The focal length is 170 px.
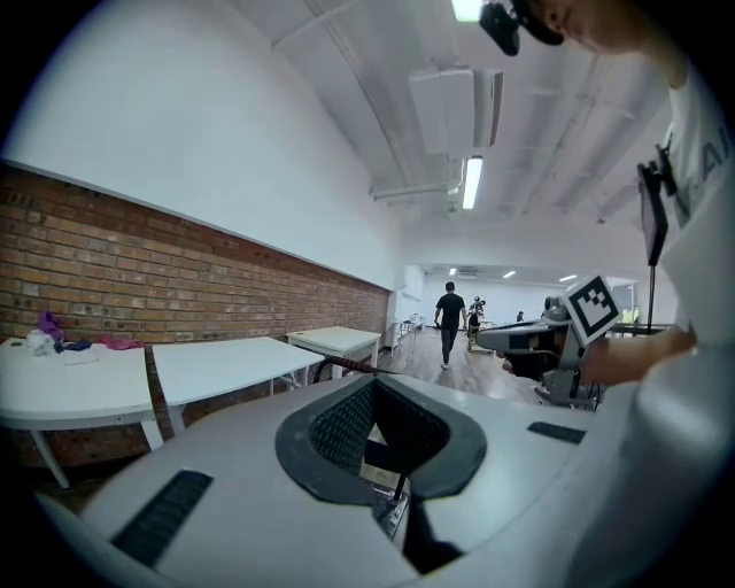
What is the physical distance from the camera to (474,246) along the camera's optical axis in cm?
331.3

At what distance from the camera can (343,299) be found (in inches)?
87.29

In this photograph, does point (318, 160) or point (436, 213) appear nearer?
point (318, 160)

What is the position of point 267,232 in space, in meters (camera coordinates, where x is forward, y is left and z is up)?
(1.022, 0.696, 0.406)

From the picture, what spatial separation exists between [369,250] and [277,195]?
1586mm

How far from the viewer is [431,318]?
577.1 centimetres

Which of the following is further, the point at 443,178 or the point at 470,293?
the point at 470,293

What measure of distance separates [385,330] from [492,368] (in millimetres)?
2354

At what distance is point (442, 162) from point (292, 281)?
102.63 inches

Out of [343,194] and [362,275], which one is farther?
[362,275]

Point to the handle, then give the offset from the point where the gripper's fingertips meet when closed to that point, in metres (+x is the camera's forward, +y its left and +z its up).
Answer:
(357, 365), offset (0.584, 0.065, -0.253)

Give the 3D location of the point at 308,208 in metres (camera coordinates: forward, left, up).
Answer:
(1.341, 0.534, 0.722)

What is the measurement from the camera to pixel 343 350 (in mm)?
1175

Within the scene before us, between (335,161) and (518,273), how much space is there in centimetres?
644.5

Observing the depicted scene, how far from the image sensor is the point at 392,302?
3892mm

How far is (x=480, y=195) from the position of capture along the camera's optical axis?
2770 mm

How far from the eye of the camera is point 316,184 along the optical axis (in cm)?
138.1

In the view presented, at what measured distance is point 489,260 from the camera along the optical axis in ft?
10.424
